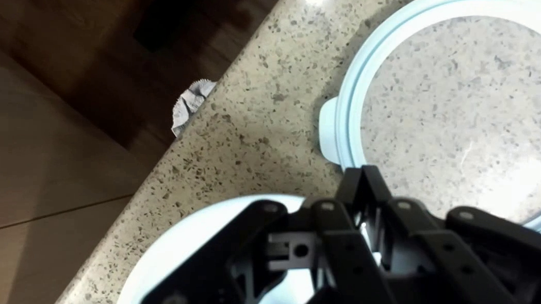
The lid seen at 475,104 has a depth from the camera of 10.1 inches.
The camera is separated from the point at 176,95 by 47.0 inches.
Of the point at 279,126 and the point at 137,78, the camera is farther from the point at 137,78.
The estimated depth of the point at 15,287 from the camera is 18.1 inches.
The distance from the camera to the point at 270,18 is 11.1 inches.
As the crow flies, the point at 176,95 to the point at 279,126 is 38.3 inches.
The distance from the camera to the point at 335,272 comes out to 3.5 inches.
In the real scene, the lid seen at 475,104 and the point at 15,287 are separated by 20.6 inches, point to point.
